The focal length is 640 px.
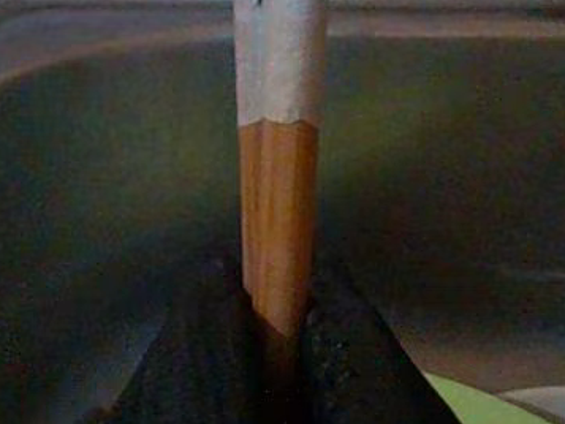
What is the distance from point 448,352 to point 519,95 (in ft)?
0.422

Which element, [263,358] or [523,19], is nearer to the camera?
[263,358]

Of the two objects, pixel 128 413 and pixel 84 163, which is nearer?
pixel 128 413

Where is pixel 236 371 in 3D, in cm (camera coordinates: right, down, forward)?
(-0.5, 1.7, 6.7)

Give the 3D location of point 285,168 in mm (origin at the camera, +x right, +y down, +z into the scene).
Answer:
(0, -5, 80)

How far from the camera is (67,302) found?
10.69 inches

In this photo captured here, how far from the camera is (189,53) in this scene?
0.838 ft

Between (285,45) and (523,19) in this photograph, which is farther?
(523,19)

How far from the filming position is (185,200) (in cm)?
28.1

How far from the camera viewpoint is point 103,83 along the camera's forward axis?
248mm

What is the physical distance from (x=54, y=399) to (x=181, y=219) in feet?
0.317

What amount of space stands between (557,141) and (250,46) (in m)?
0.229

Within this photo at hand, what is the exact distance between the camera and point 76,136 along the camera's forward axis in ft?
0.809

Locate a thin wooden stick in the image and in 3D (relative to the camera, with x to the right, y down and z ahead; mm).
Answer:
(274, 196), at (-1, -2, 80)

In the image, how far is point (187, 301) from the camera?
79 mm

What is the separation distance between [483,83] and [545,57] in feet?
0.080

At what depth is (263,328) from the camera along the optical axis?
0.081 meters

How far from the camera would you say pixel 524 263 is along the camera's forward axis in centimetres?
31.5
